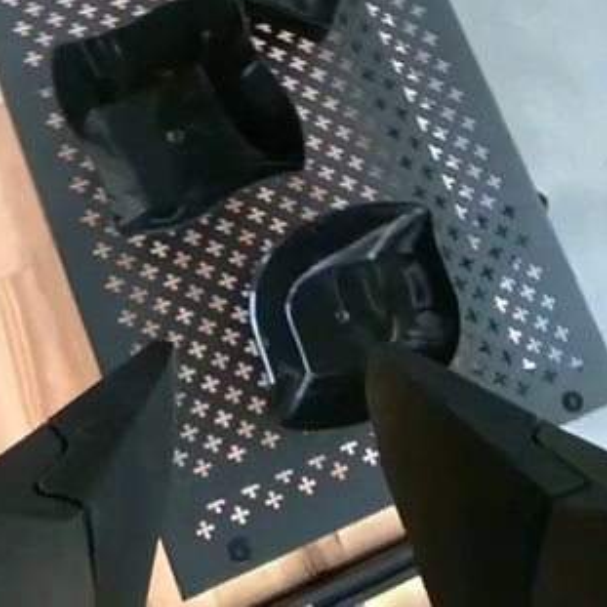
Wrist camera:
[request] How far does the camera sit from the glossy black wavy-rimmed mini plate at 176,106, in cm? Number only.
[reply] 29.3
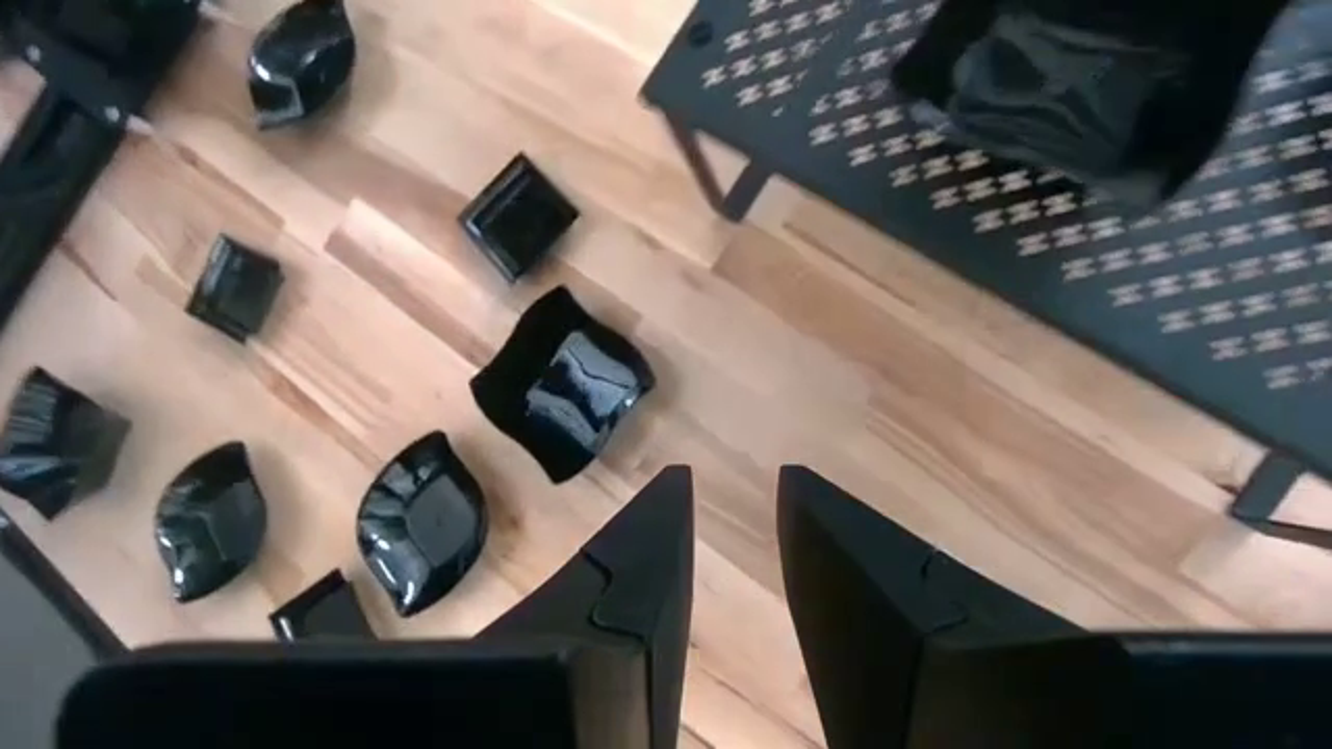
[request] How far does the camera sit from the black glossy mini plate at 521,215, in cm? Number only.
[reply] 42.7
